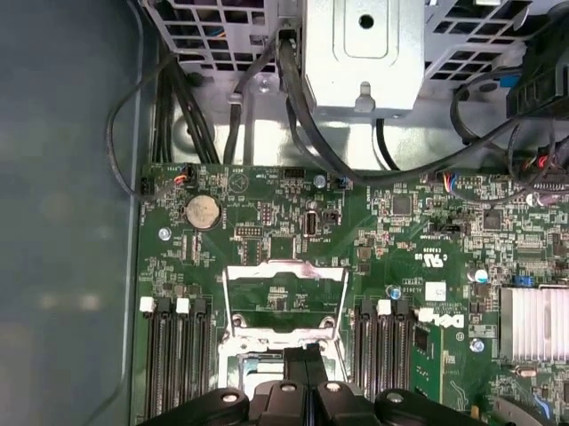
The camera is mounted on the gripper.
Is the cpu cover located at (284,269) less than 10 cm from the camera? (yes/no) No.
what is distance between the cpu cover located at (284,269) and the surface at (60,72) roughly 14.9 cm
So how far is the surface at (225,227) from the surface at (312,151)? The distance is about 7.5 cm.
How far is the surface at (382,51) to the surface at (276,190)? It's about 10.4 cm.
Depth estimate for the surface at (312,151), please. The camera is 23.0 cm from the surface at (312,151).
